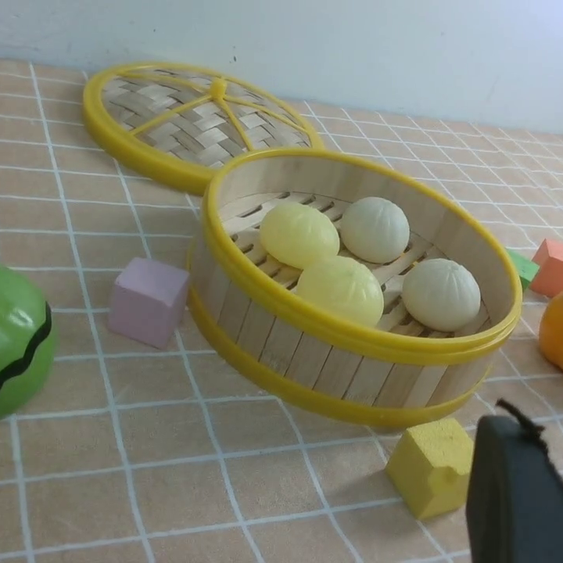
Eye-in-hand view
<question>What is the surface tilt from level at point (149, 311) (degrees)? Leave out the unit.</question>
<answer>89</answer>
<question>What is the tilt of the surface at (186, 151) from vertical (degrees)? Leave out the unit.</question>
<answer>76</answer>
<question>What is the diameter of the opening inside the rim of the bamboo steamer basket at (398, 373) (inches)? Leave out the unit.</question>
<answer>8.3</answer>
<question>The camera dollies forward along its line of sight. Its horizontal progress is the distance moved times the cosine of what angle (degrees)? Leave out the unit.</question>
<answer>34</answer>
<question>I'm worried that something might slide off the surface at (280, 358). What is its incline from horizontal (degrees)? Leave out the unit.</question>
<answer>90</answer>
